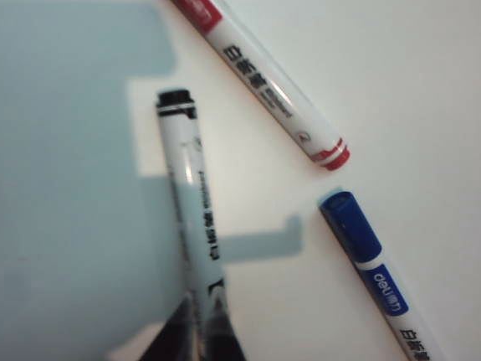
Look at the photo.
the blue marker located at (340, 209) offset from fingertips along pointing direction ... 0.072 meters
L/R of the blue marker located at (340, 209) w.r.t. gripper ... right
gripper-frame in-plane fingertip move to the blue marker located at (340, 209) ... right 0.054 meters, down 0.021 meters
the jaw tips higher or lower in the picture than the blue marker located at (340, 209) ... lower
